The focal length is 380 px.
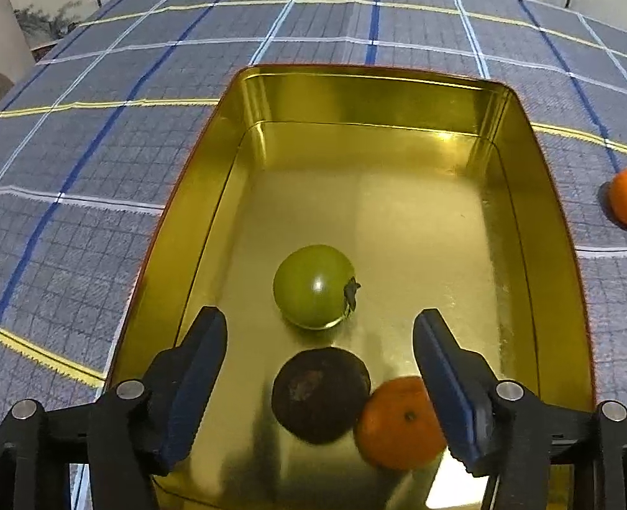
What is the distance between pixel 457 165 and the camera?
0.229m

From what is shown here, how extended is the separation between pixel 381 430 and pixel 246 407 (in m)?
0.064

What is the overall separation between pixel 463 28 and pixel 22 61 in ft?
5.851

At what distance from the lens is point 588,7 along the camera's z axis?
0.586m

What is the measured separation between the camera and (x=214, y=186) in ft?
0.682

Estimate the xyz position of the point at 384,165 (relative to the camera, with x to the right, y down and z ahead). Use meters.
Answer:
(0.045, -0.055, 0.231)

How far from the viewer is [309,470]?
146mm

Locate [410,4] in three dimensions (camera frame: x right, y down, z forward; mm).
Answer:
(117, -297, 374)

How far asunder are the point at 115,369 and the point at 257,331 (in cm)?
7.4

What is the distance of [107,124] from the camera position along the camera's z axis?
27.8 centimetres

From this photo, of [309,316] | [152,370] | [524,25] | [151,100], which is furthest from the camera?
[524,25]

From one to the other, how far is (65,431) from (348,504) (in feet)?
0.388

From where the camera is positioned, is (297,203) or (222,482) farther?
(297,203)

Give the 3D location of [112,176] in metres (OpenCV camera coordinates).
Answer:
(-0.145, -0.053, 0.243)

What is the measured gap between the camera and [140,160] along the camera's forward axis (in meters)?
0.249

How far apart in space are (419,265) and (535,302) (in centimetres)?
6.5

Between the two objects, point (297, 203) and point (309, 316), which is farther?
point (297, 203)

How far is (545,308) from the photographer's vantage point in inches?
6.18

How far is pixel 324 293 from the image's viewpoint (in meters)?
0.157

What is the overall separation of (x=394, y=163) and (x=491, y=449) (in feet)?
0.634

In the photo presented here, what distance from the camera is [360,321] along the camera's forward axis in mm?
181

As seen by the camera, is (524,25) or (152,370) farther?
(524,25)

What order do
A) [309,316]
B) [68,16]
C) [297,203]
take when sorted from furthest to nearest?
[68,16]
[297,203]
[309,316]
